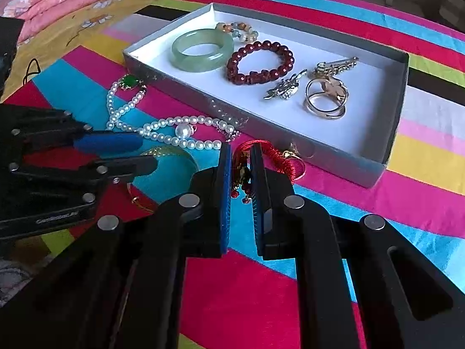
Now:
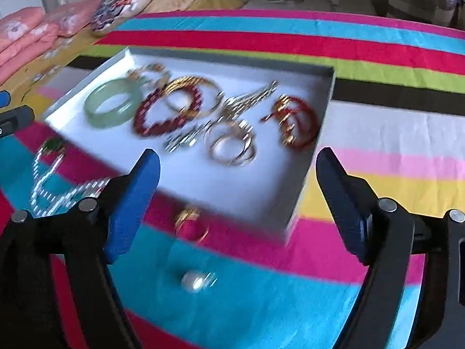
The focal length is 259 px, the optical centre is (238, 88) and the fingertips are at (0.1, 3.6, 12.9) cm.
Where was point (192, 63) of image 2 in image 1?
[278, 28]
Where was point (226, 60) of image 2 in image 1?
[311, 31]
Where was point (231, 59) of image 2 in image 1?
[315, 31]
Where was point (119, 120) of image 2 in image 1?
[210, 65]
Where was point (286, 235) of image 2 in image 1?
[380, 175]
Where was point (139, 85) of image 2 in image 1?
[231, 38]
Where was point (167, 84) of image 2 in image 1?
[256, 42]
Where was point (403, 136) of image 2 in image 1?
[455, 122]
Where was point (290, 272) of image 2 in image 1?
[374, 211]
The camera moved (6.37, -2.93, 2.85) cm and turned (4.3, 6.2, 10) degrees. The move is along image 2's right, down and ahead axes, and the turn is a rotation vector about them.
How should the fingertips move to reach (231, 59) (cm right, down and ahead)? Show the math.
In image 1: (315, 31)
Lens distortion: too large to triangulate
Depth ≈ 29.1 cm
Right of the camera = (x − centre x) × depth / focal length = (231 − 238) × 29.1 / 259 = -0.8 cm
Down from the camera = (y − centre y) × depth / focal length = (59 − 88) × 29.1 / 259 = -3.3 cm
From the fingertips = (right, down, depth) − fingertips = (-0.8, -3.3, 29.1) − (0.1, 3.6, 12.9) = (-0.9, -6.9, 16.2) cm
If I closed now, would that point be between the fingertips? no
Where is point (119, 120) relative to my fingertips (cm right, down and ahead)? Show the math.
In image 1: (210, 65)
Lens distortion: too large to triangulate
Depth ≈ 25.4 cm
Right of the camera ≈ -12.7 cm
Down from the camera ≈ 3.4 cm
From the fingertips = (right, down, depth) − fingertips = (-12.7, 3.4, 25.4) − (0.1, 3.6, 12.9) = (-12.8, -0.2, 12.5) cm
If I closed now, would that point be between the fingertips? no
